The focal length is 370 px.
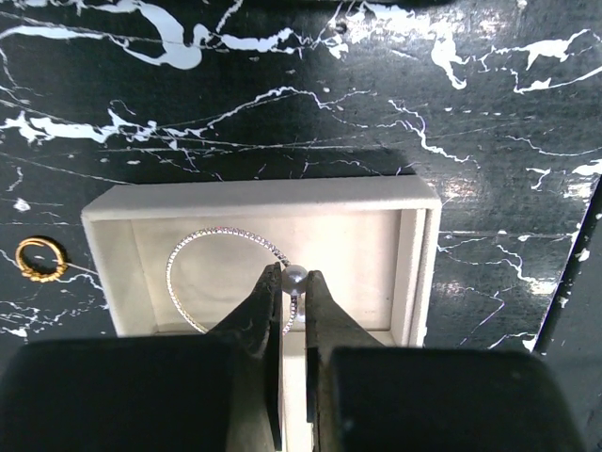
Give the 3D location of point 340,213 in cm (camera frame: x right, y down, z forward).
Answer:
(1.7, -0.7, 16.1)

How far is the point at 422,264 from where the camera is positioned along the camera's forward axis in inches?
5.84

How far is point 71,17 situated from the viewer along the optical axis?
0.430 ft

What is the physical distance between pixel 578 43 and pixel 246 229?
150mm

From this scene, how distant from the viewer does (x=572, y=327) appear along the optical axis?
196 millimetres

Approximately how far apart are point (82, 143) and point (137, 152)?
0.074 feet

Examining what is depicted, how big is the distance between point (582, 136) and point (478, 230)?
0.06 metres

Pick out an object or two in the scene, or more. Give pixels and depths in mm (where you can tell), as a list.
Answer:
- gold ring (40, 259)
- small white box (421, 247): 146 mm
- pale bead (294, 276): 137 mm
- thin silver hoop (229, 229)

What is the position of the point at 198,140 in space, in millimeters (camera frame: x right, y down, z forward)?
(-43, -37, 151)

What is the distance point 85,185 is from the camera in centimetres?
15.8

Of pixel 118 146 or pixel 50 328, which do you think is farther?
pixel 50 328

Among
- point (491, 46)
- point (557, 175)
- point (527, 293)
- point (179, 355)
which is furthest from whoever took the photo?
point (527, 293)

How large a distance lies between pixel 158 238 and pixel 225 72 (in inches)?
3.03

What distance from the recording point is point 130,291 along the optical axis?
0.527ft

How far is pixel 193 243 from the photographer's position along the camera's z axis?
0.540 feet

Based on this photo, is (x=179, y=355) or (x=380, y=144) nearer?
(x=179, y=355)

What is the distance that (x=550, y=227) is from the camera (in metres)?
0.17

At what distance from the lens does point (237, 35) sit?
0.13 metres
